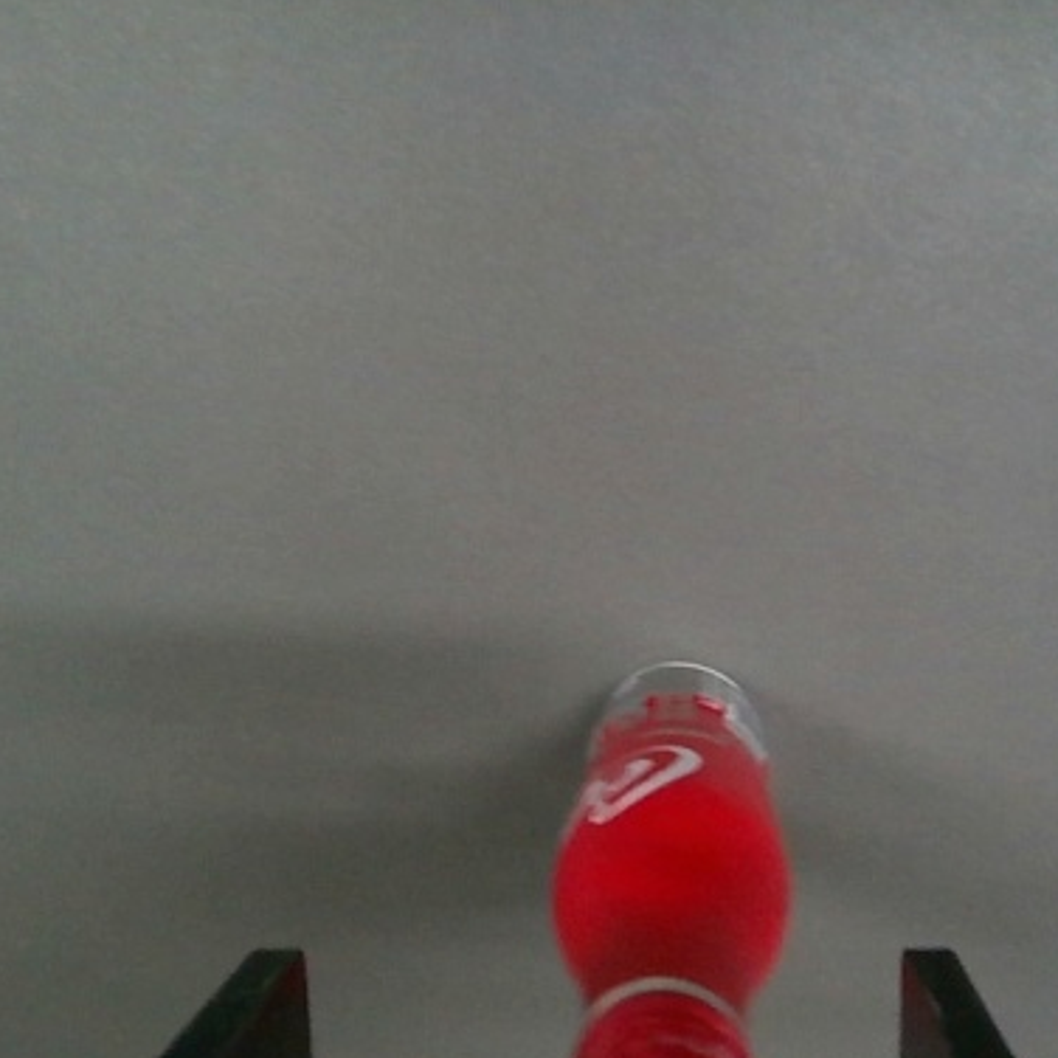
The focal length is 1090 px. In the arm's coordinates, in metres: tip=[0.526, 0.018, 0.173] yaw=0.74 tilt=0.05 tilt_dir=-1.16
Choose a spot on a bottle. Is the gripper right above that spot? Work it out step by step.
Bottle: pixel (668, 876)
Where the gripper would land: (622, 789)
Gap right in the image ≈ 0.010 m
Gap up in the image ≈ -0.007 m
Image right, in the arm's axes = (cos(yaw), sin(yaw)) = (cos(0.74), sin(0.74)) = (0.738, 0.674)
Image up, in the arm's axes = (-sin(yaw), cos(yaw)) = (-0.674, 0.738)
Move = gap right · image right + gap up · image up = 0.010 · (0.738, 0.674) + (-0.007) · (-0.674, 0.738) = (0.012, 0.002) m
New position = tip + move = (0.526, 0.018) + (0.012, 0.002) = (0.538, 0.020) m
Length of the move = √(0.012² + 0.002²) = 0.012 m
Lined up (within 0.02 m)? 0.012 < 0.02, so yes
